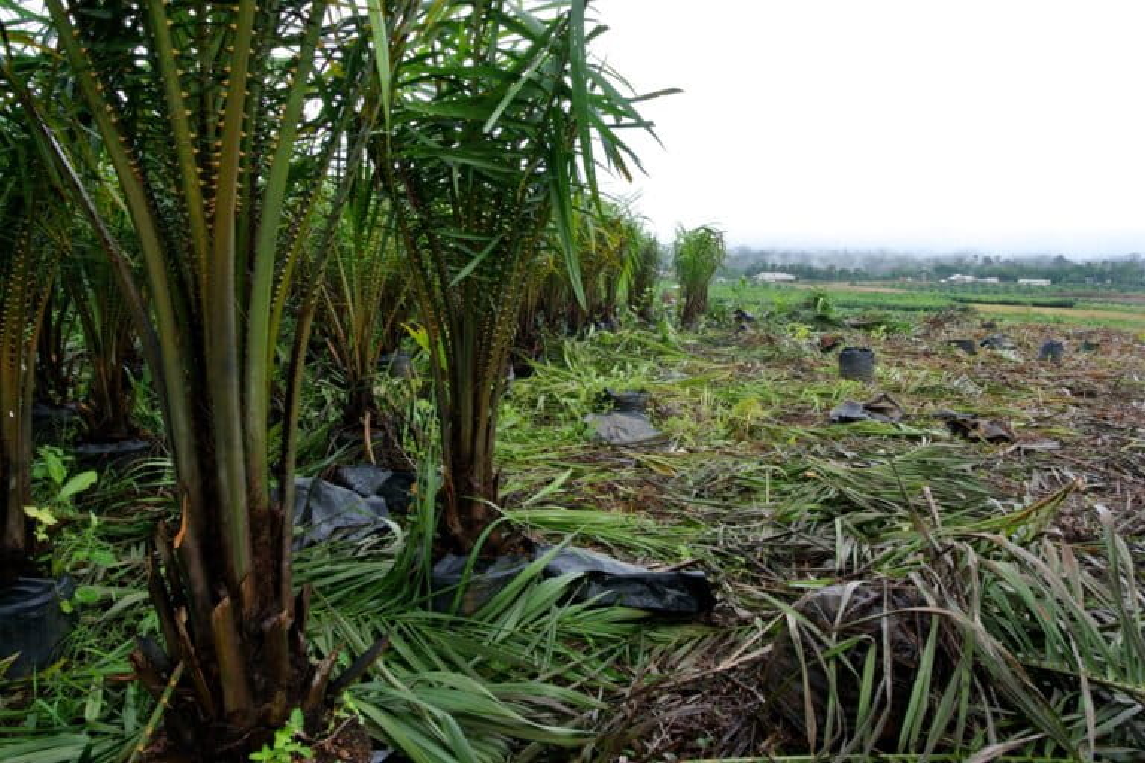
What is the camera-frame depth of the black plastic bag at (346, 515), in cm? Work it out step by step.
Edges: (293, 512), (388, 512)
Physical size across the view ≈ 27.4 cm
Size in pixels = 388 - 293 = 95 px
Focal length ≈ 680 px
Distance = focal length * physical size / size in pixels = 680 * 27.4 / 95 = 196.1 cm
